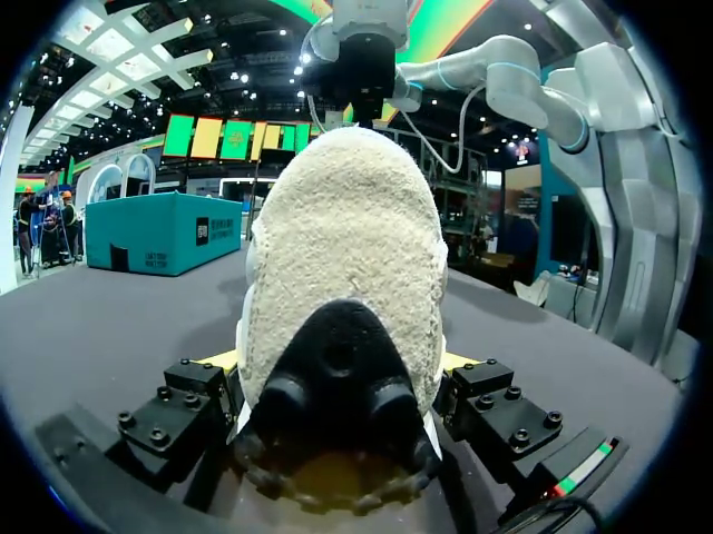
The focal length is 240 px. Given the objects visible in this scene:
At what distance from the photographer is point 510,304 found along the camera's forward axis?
0.326 m

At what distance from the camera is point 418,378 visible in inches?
2.72

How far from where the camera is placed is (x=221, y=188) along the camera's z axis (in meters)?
4.386

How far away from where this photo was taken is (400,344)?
2.71 inches

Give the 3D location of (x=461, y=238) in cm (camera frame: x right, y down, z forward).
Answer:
(134.8, -33.4, 258.9)

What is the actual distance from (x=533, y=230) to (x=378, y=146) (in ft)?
13.775

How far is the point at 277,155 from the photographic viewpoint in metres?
2.202

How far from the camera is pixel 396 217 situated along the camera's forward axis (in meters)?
0.080

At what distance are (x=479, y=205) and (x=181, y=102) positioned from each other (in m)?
6.877

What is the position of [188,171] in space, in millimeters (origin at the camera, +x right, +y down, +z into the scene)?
(-3886, -2296, 4413)

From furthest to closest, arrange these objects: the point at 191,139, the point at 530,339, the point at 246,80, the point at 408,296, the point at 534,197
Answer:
the point at 191,139
the point at 246,80
the point at 534,197
the point at 530,339
the point at 408,296

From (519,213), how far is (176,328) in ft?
15.302

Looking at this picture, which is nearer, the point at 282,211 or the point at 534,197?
the point at 282,211

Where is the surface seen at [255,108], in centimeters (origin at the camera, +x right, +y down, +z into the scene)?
(-230.3, -389.9, 452.2)

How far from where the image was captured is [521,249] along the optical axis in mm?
3176

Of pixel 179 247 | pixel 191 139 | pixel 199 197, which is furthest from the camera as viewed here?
pixel 191 139

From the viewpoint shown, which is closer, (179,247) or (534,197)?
(179,247)

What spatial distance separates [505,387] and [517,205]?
184.36 inches

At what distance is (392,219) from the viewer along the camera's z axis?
7.9 cm

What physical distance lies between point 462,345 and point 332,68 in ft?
1.028

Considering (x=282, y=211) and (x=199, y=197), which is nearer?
(x=282, y=211)

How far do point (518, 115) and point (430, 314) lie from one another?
1.631ft

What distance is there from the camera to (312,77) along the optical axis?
0.660 ft
